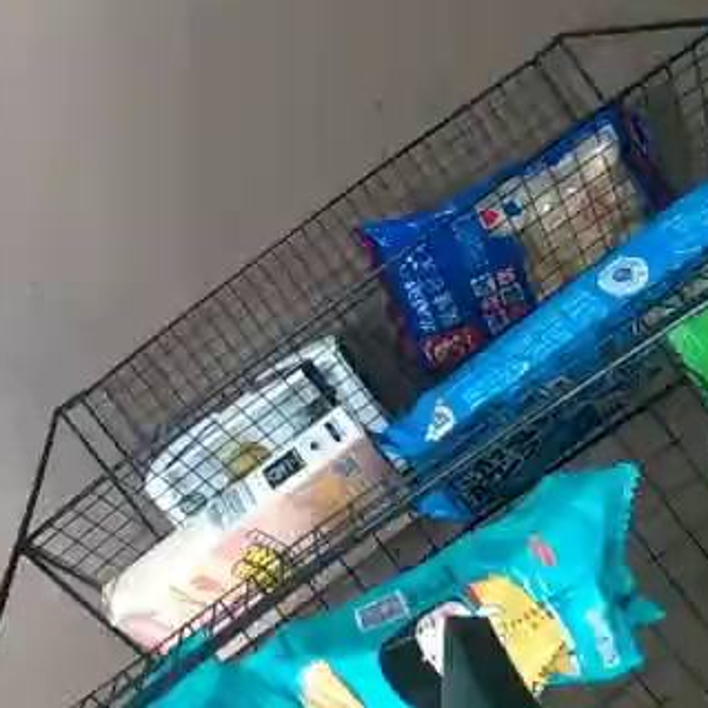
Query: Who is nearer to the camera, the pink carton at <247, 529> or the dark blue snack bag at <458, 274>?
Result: Closer: the pink carton
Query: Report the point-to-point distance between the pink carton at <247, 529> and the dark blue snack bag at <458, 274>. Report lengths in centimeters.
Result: My estimate is 22.4 centimetres.
